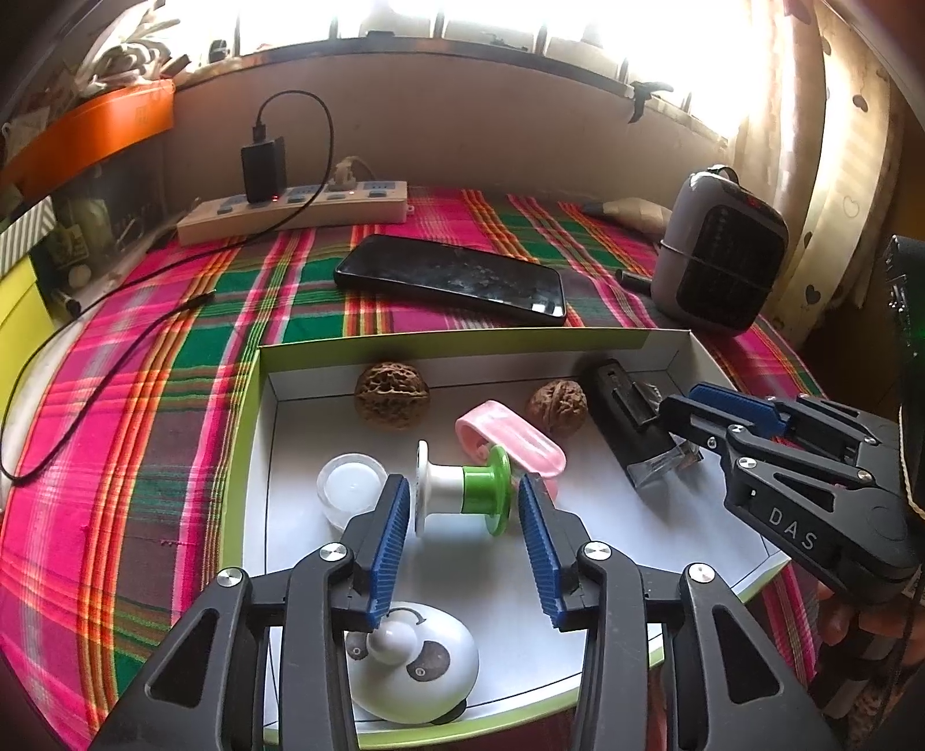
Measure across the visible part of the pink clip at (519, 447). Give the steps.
Real size ≈ 4.6 cm
Edge pixels: (458, 419), (565, 468)
Size in the image = √((565 − 458)² + (468 − 419)²) = 118 px
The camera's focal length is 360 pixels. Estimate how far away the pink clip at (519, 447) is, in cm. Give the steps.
Depth = focal length × real size / size in the image = 360 × 4.6 / 118 = 14.0 cm
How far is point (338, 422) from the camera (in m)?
0.15
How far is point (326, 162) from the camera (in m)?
0.38
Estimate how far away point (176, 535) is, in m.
0.11
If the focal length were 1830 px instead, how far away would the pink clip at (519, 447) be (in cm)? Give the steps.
Depth = focal length × real size / size in the image = 1830 × 4.6 / 118 = 71.3 cm
